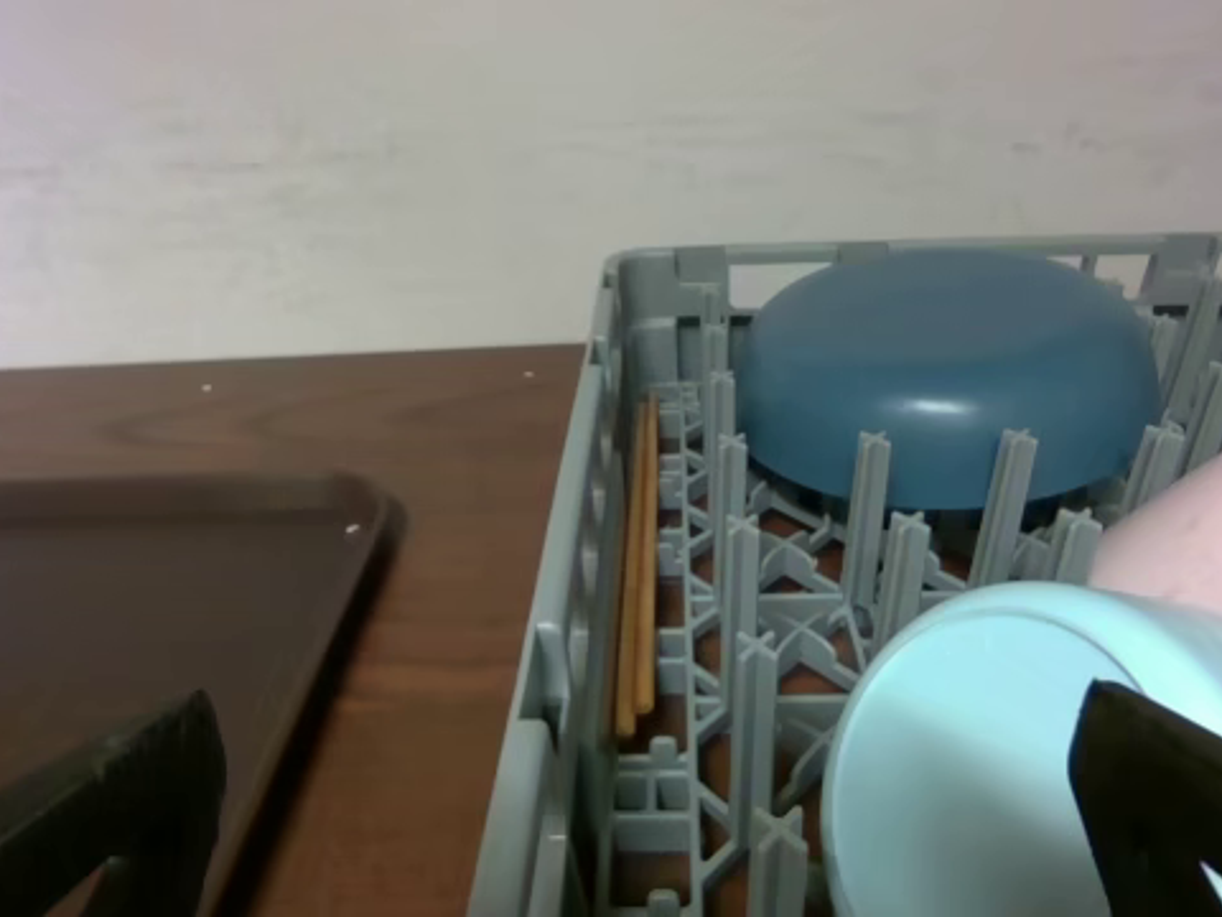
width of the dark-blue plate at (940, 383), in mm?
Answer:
180
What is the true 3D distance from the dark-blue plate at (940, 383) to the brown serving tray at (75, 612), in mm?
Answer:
391
